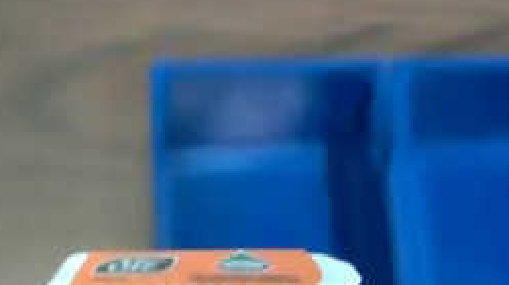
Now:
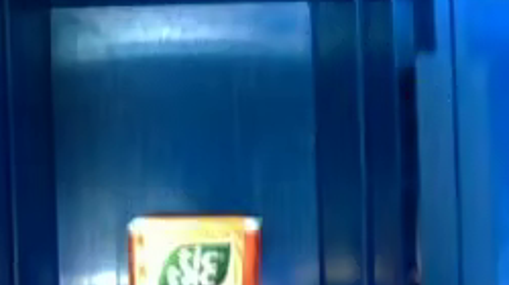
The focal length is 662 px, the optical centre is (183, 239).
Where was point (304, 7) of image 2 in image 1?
[320, 144]
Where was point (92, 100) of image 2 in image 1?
[195, 197]
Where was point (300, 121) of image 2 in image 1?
[320, 209]
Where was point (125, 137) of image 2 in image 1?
[215, 219]
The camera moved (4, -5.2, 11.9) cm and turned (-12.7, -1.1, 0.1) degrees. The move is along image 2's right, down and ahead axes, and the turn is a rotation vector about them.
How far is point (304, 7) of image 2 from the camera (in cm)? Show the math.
Match in image 1: (320, 144)
Lens distortion: small
Corrected for the turn = (320, 144) rotated by (12.7, 1.1, -0.1) degrees = (342, -14)
Shift in x = 342 - 304 = 38 px
Pixels from centre = 342 - 183 = 159 px
Depth = (focal length * move right - pixels from centre * move ahead) / shift = (662 * 4 - 159 * 11.9) / 38 = (2648 - 1892.1) / 38 = 755.9 / 38 = 19.9 cm
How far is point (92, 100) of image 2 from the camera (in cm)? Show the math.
Match in image 1: (195, 197)
Lens distortion: small
Corrected for the turn = (195, 197) rotated by (12.7, 1.1, -0.1) degrees = (208, 45)
Shift in x = 208 - 92 = 116 px
Pixels from centre = 208 - 183 = 25 px
Depth = (focal length * move right - pixels from centre * move ahead) / shift = (662 * 4 - 25 * 11.9) / 116 = (2648 - 297.5) / 116 = 2350.5 / 116 = 20.3 cm
